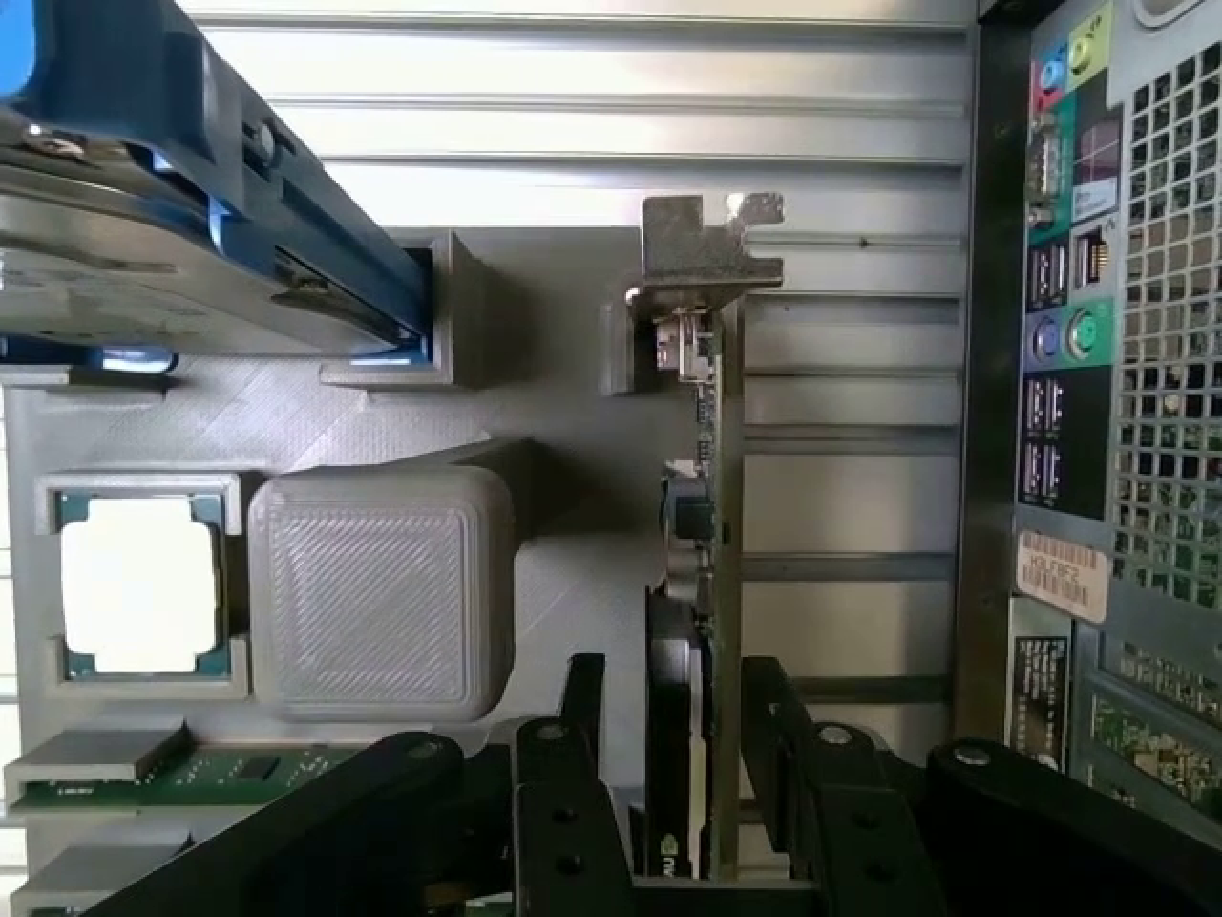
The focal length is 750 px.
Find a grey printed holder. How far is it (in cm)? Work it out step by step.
Pixel: (380, 593)
Endpoints: (251, 593), (512, 593)
Span in the image = 512 − 251 = 261 px
Real span ≈ 2.9 cm
Depth = focal length × real span / span in the image = 750 × 2.9 / 261 = 8.3 cm
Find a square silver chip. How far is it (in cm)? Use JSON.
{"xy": [138, 581], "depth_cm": 20.8}
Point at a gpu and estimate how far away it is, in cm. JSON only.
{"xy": [690, 514], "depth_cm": 15.0}
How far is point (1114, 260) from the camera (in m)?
0.173
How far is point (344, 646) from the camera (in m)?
0.083
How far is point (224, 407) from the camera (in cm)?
22.0
